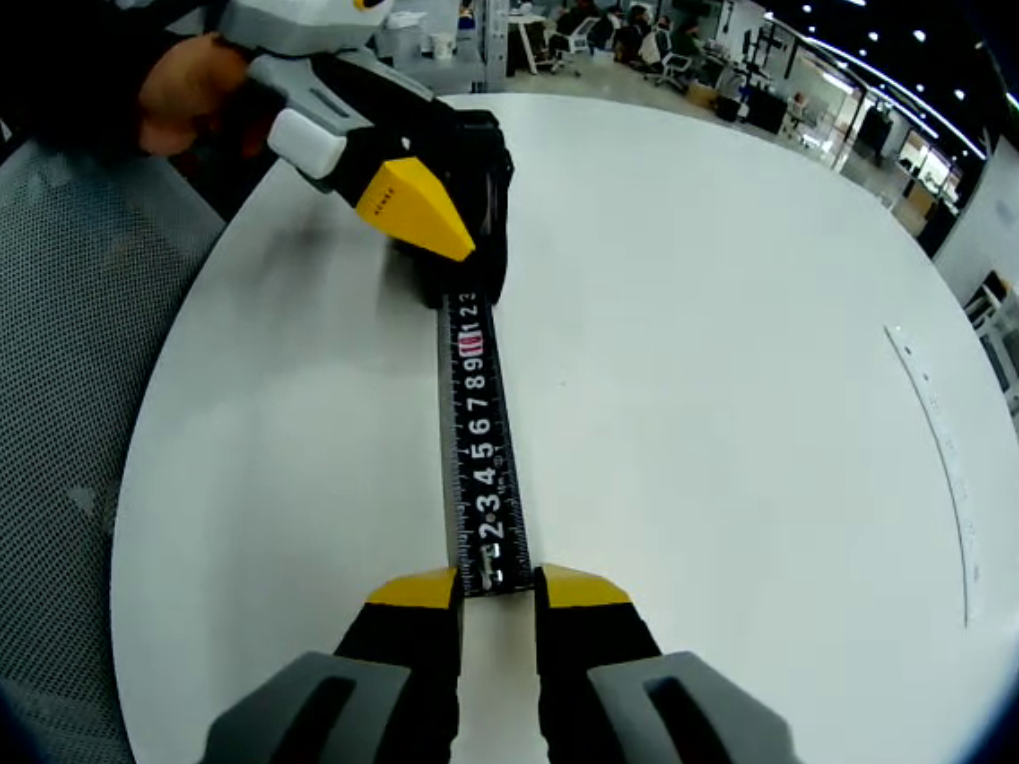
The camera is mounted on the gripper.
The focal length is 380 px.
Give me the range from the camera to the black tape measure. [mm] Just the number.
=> 131
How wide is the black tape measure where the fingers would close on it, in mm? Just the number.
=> 23
